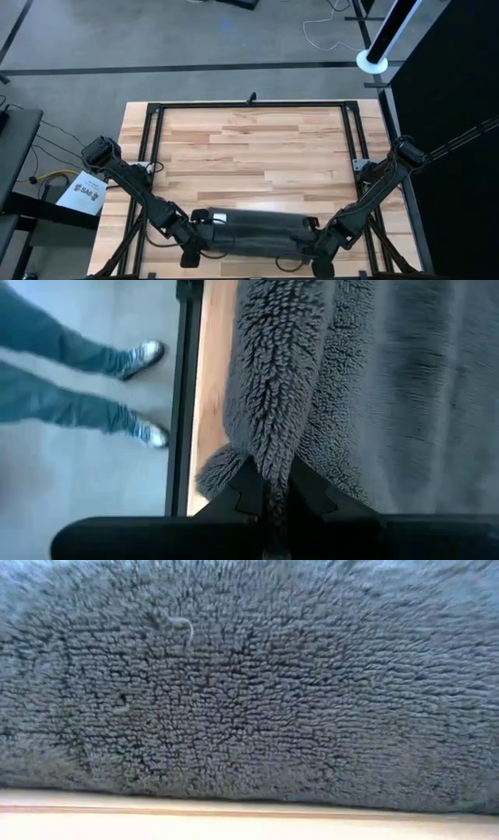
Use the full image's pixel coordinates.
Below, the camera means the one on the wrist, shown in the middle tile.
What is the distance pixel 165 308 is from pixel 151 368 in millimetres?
274

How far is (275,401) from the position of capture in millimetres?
84

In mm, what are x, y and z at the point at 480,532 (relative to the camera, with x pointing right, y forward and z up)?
(32, 35, -15)

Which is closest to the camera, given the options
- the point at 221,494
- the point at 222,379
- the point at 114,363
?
the point at 221,494

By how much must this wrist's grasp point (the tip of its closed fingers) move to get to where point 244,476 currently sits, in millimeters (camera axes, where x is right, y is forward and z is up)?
(-12, -30, 2)

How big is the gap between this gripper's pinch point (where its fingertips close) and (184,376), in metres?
0.133

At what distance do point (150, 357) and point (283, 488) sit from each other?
116.1 centimetres

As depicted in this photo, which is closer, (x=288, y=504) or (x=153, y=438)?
(x=288, y=504)

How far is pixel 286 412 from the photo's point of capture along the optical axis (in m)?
0.085

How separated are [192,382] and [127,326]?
1184 mm

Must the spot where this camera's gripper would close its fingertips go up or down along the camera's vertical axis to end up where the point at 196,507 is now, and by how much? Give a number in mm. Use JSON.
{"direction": "down", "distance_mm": 50}

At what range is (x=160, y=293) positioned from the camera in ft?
3.743

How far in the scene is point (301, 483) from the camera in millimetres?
74

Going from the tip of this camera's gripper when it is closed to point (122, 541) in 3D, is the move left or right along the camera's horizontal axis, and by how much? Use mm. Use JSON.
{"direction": "left", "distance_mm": 28}

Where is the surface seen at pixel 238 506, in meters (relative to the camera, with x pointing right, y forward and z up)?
(-0.003, 0.061, -0.021)

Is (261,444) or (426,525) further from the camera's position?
(261,444)

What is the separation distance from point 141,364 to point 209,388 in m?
1.035

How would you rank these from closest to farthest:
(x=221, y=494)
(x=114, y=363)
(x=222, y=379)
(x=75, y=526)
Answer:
1. (x=75, y=526)
2. (x=221, y=494)
3. (x=222, y=379)
4. (x=114, y=363)

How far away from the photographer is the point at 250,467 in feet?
0.277

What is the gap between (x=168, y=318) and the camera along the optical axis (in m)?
1.126

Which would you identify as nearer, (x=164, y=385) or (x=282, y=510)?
(x=282, y=510)

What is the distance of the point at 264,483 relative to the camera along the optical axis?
0.244ft

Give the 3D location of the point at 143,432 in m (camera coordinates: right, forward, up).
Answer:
(-0.435, 1.031, -0.048)

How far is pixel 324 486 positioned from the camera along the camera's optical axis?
0.239 ft

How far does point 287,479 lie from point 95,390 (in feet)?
4.456

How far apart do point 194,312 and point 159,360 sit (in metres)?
1.006

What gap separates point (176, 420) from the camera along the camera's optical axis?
21.1cm
